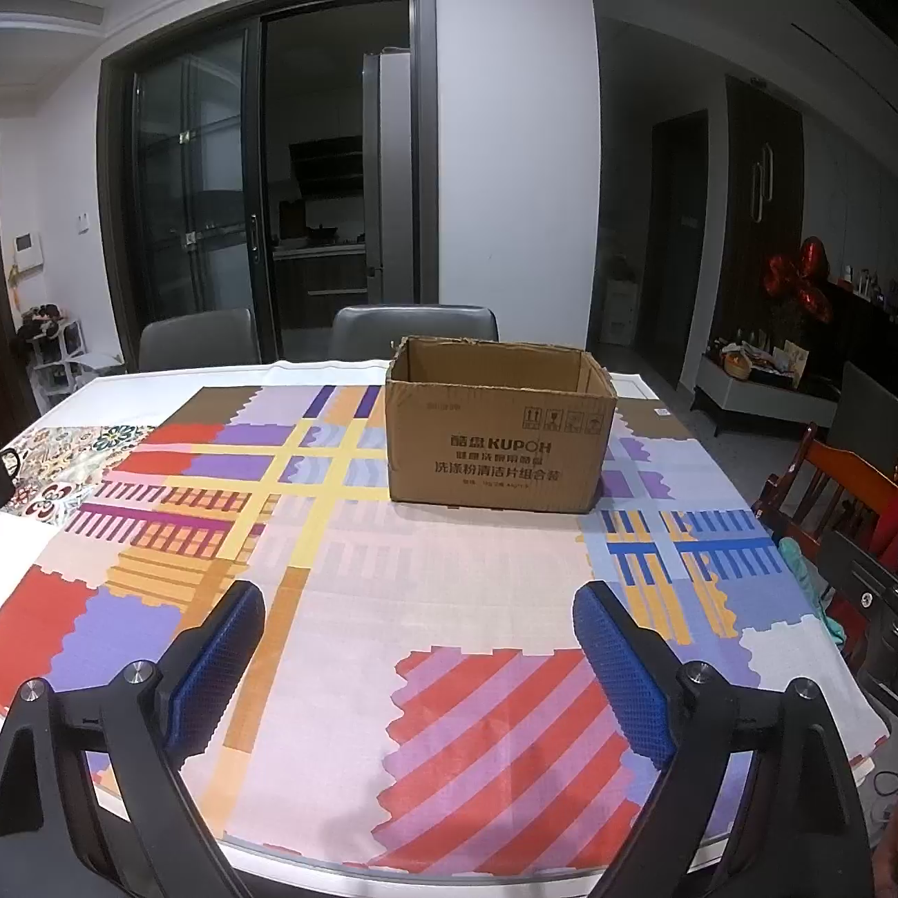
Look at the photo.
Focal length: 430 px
Planning a pinch grasp: is the matt corrugated cardboard box narrower than the 0.51 m finger gap? Yes
what is distance of the matt corrugated cardboard box to the camera
Reply in plain English. From the lens, the matt corrugated cardboard box is about 0.416 m away.
Please report the distance between the lens and the patterned tablecloth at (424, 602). Reply in plain English. Looking through the camera, the patterned tablecloth is about 0.370 m away.
